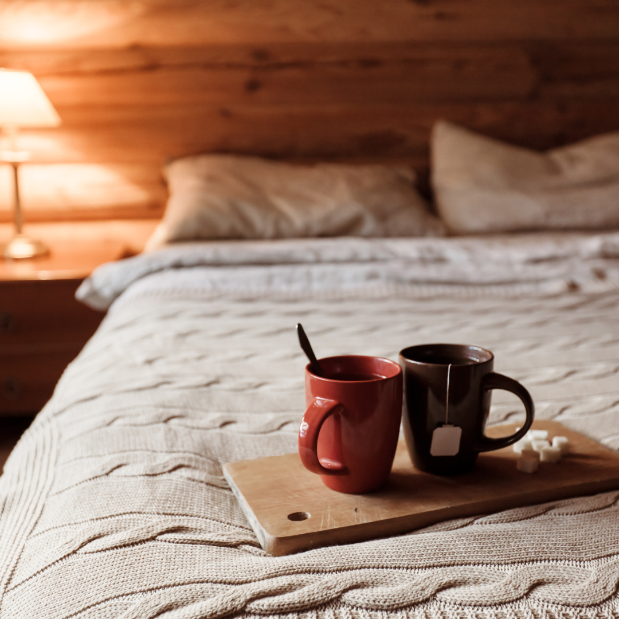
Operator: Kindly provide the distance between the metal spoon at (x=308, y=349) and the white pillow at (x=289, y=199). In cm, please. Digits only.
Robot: 146.9
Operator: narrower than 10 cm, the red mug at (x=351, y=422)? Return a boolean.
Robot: true
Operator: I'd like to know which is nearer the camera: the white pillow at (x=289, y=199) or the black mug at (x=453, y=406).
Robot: black mug
